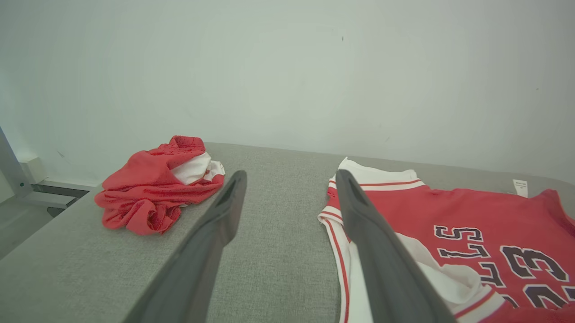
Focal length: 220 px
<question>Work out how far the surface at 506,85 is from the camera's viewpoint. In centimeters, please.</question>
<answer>56.3</answer>
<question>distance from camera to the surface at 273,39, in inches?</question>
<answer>21.1</answer>
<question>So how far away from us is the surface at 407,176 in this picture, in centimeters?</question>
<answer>36.9</answer>
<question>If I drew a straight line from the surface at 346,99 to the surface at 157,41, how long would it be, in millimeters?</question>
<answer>510</answer>
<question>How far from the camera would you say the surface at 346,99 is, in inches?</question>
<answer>23.4</answer>
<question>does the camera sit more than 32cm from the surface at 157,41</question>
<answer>yes</answer>
